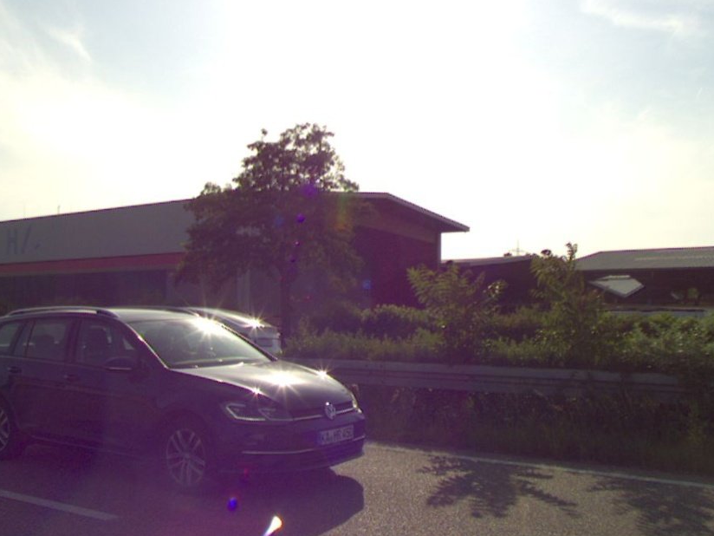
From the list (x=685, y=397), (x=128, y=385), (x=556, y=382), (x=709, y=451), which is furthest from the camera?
(x=556, y=382)

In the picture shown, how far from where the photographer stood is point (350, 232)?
135 ft

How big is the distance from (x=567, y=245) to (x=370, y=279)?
6788 cm

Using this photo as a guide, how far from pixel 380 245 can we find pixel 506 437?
6839cm

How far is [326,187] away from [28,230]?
119 ft

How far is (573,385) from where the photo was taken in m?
9.66

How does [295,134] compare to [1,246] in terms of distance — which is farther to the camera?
[1,246]

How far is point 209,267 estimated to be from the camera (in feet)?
129

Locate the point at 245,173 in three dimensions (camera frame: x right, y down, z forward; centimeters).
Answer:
(-527, -431, 4035)

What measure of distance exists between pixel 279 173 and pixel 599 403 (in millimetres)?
35431

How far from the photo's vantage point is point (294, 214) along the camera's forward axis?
37.5m

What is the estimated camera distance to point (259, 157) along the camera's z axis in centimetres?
3927

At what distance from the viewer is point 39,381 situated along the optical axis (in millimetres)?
7694

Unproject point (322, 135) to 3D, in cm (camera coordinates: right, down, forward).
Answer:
(-168, -601, 4057)

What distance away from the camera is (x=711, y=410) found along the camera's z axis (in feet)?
28.1

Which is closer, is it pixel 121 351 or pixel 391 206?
pixel 121 351

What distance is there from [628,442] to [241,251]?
94.7 ft

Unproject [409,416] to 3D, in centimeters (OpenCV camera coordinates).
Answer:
(61, 172, 1041)

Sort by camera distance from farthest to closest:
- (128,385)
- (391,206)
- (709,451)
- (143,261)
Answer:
(391,206), (143,261), (709,451), (128,385)

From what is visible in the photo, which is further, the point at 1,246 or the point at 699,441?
the point at 1,246

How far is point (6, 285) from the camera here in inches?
2674

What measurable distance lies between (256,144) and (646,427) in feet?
112

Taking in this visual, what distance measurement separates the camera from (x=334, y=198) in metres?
38.0
